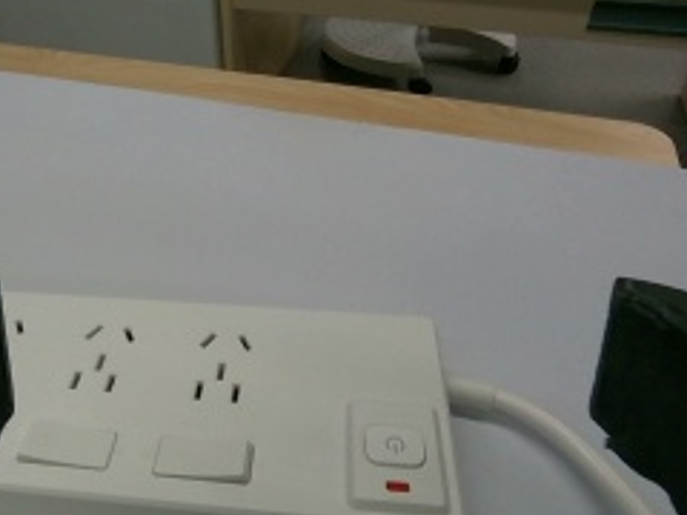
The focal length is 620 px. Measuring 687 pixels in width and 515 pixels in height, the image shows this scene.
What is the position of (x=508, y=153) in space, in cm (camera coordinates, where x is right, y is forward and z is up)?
(9.5, 38.9, 6.2)

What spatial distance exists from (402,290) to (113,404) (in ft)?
0.46

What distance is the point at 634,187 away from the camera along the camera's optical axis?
0.37 m

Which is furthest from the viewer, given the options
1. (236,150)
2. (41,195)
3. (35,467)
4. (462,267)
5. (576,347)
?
(236,150)

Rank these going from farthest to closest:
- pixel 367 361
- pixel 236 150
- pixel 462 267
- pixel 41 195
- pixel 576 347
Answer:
pixel 236 150 > pixel 41 195 > pixel 462 267 > pixel 576 347 > pixel 367 361

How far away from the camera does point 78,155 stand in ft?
1.20

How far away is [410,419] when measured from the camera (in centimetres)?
20.5

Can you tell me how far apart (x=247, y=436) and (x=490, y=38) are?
1926 millimetres

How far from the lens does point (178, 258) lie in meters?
0.30

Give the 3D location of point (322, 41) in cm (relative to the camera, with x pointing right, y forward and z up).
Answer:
(-7.5, 205.6, 71.0)

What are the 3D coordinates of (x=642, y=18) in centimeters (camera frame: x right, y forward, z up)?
(57.1, 131.0, 46.4)

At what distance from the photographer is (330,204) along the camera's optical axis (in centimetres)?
33.8

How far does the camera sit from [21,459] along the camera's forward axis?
179 mm

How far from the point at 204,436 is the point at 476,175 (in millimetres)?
235

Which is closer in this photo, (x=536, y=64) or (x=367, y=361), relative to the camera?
(x=367, y=361)

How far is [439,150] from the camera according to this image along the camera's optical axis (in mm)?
390

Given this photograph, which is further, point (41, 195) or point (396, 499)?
point (41, 195)

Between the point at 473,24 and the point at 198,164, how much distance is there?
117.1 cm

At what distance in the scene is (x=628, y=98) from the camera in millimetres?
1863

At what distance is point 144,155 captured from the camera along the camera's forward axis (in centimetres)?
36.9

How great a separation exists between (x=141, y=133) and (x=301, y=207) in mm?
132

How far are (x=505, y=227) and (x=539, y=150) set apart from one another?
87 millimetres

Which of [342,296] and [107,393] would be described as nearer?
[107,393]
